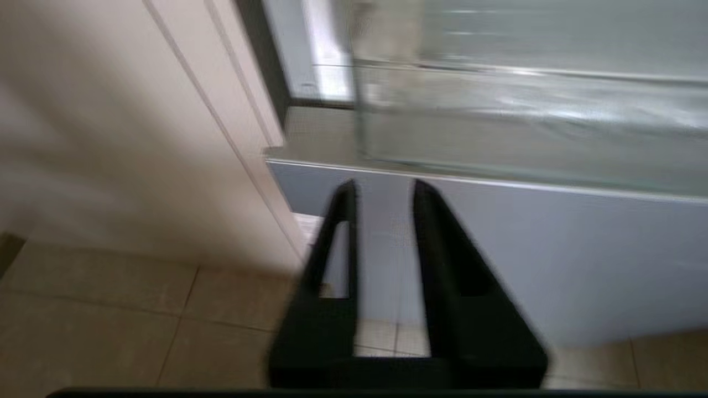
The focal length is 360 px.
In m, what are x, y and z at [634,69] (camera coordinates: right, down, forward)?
(0.194, -0.088, 0.251)

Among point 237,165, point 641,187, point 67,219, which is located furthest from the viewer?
point 67,219

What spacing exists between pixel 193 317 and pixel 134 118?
739mm

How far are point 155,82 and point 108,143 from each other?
170 millimetres

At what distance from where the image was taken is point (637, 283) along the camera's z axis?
1.322 ft

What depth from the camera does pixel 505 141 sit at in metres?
0.291

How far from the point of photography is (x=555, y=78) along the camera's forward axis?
0.262m

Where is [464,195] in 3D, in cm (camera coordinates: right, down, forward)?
(8.6, 0.0, 28.9)

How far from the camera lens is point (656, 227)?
0.961ft

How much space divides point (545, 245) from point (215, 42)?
1.138 ft

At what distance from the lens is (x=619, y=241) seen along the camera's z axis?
32.2 centimetres

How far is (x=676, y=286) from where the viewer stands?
1.295 ft

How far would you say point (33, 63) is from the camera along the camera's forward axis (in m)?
0.345

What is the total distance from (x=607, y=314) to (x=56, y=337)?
1.256m

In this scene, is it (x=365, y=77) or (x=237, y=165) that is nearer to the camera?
(x=365, y=77)

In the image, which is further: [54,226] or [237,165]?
[54,226]

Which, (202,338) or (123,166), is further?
(202,338)

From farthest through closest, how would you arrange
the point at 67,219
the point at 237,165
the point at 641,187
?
the point at 67,219 > the point at 237,165 > the point at 641,187

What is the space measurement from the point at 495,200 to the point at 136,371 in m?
1.020

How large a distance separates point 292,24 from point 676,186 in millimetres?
304

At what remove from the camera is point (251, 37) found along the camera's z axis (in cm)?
28.6

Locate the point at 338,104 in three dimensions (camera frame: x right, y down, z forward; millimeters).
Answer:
(-16, -79, 310)

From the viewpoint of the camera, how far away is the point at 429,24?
25.6 cm
